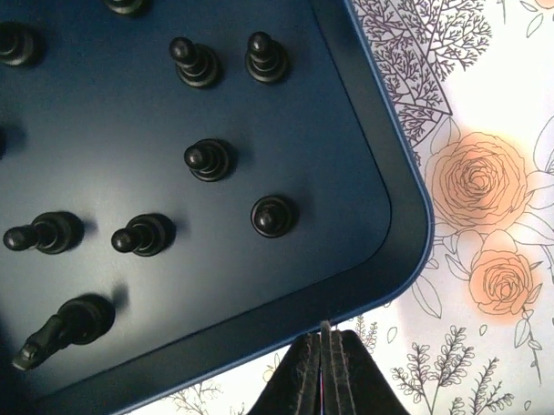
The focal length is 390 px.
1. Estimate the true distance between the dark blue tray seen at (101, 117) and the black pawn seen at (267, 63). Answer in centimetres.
6.5 centimetres
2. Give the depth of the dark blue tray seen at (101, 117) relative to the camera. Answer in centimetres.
14.4 centimetres
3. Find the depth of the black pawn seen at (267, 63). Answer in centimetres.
14.0 centimetres
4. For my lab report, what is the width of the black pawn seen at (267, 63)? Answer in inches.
0.6 inches
